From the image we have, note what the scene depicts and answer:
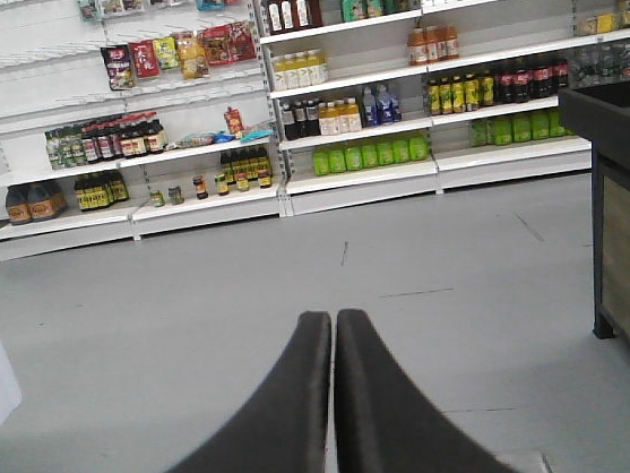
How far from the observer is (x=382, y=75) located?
3.142 meters

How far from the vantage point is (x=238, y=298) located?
240.5 centimetres

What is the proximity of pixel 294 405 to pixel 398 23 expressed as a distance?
11.383 ft

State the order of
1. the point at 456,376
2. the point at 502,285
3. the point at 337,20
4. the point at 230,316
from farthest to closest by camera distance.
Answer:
the point at 337,20, the point at 230,316, the point at 502,285, the point at 456,376

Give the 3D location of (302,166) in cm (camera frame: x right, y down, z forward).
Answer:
(-8.4, -45.4, 364.0)

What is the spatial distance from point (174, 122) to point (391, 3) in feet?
5.044

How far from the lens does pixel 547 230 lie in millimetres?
2482

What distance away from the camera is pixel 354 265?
249.9 centimetres

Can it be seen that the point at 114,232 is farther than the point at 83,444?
Yes

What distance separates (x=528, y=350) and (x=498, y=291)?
1.258 feet

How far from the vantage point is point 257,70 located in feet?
11.287

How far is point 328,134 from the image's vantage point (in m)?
3.245

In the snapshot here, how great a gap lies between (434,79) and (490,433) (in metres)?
2.342

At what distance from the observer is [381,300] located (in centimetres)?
215.3

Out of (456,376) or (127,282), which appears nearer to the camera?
(456,376)

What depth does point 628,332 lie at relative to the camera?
1.481m

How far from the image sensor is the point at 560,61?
124.08 inches

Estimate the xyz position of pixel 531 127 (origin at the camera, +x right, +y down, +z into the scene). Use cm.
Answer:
(128.0, -64.8, 328.4)

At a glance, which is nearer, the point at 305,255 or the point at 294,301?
the point at 294,301

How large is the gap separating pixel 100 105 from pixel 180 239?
3.515 feet

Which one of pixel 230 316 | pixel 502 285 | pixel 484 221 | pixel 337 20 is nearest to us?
pixel 502 285

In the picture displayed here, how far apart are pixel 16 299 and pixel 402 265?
192.3 centimetres

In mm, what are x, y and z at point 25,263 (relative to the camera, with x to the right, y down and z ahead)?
(-1712, 155, 3399)
